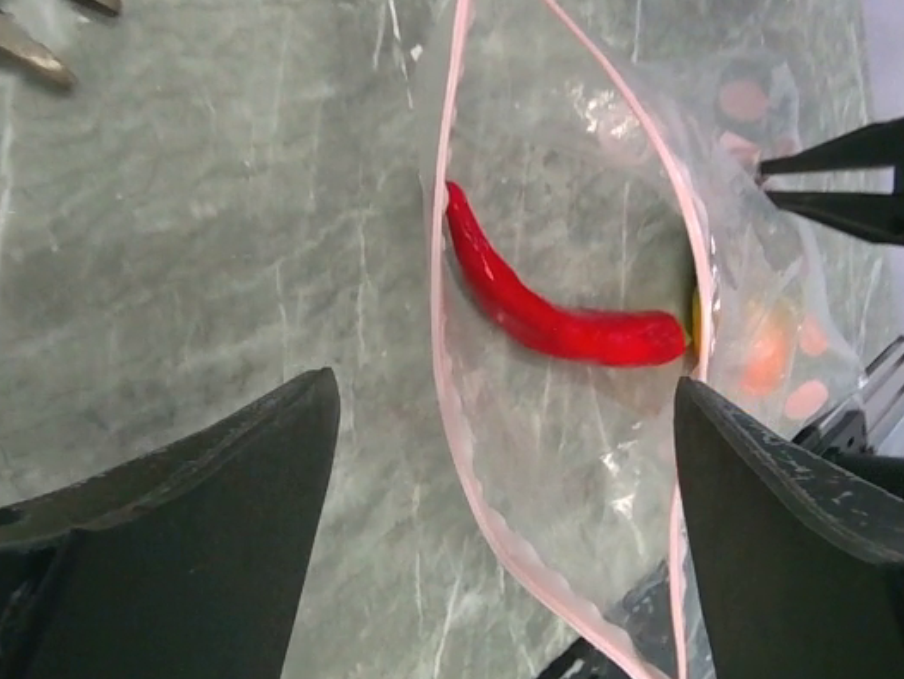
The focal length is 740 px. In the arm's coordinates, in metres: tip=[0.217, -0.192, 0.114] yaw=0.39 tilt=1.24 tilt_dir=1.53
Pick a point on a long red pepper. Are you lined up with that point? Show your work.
Long red pepper: at (610, 337)
Going straight down, the gripper lands at: (238, 396)
Error right in the picture ≈ 0.153 m
Error up in the picture ≈ 0.029 m
Picture right, in the arm's axes = (cos(yaw), sin(yaw)) = (cos(0.39), sin(0.39)) = (0.925, 0.380)
Picture up, in the arm's axes = (-sin(yaw), cos(yaw)) = (-0.380, 0.925)
Move = error right × picture right + error up × picture up = 0.153 × (0.925, 0.380) + 0.029 × (-0.380, 0.925) = (0.131, 0.085) m
New position = tip + move = (0.217, -0.192) + (0.131, 0.085) = (0.348, -0.107) m
Length of the move = √(0.131² + 0.085²) = 0.156 m
Lined up (within 0.02 m)? 0.156 ≥ 0.02, so no
